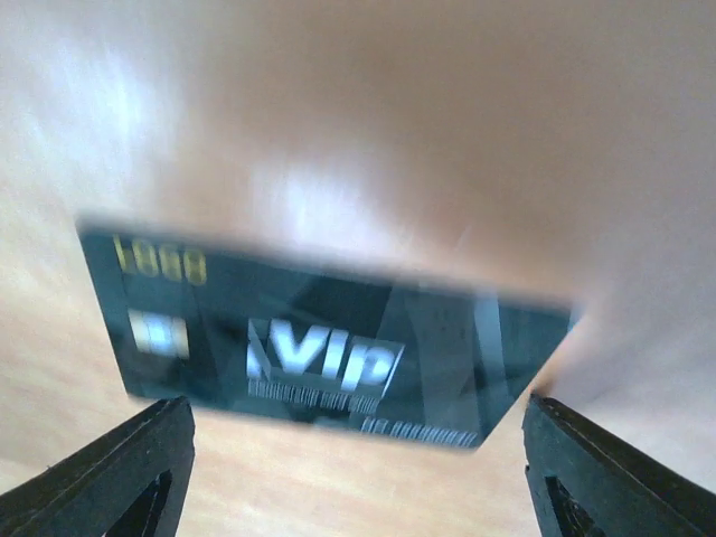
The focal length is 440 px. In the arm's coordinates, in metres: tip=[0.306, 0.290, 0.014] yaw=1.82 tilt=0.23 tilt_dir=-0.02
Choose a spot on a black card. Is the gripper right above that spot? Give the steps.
Black card: at (242, 332)
Spot straight below the gripper: (358, 405)
Error right in the picture ≈ -0.022 m
Error up in the picture ≈ 0.023 m
Picture right, in the arm's axes = (cos(yaw), sin(yaw)) = (cos(1.82), sin(1.82)) = (-0.247, 0.969)
Picture up, in the arm's axes = (-sin(yaw), cos(yaw)) = (-0.969, -0.247)
Move = error right × picture right + error up × picture up = -0.022 × (-0.247, 0.969) + 0.023 × (-0.969, -0.247) = (-0.017, -0.027) m
New position = tip + move = (0.306, 0.290) + (-0.017, -0.027) = (0.289, 0.263) m
Length of the move = √((-0.017)² + (-0.027)²) = 0.032 m
Lined up (within 0.02 m)? 0.032 ≥ 0.02, so no
